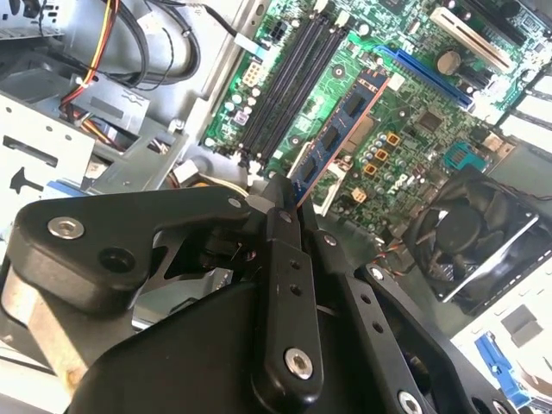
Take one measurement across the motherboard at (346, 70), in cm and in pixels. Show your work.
Actual span ≈ 25.1 cm
Opposite edges: (259, 26), (507, 153)
Apparent span = √((507 − 259)² + (153 − 26)²) = 279 px
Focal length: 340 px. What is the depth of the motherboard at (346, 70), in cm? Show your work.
Distance = focal length × actual span ÷ apparent span = 340 × 25.1 ÷ 279 = 30.6 cm
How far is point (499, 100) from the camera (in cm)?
32.2
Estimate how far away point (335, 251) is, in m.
0.11
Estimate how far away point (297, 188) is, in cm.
14.5
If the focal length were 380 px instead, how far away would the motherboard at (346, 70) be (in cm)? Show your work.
Distance = focal length × actual span ÷ apparent span = 380 × 25.1 ÷ 279 = 34.2 cm
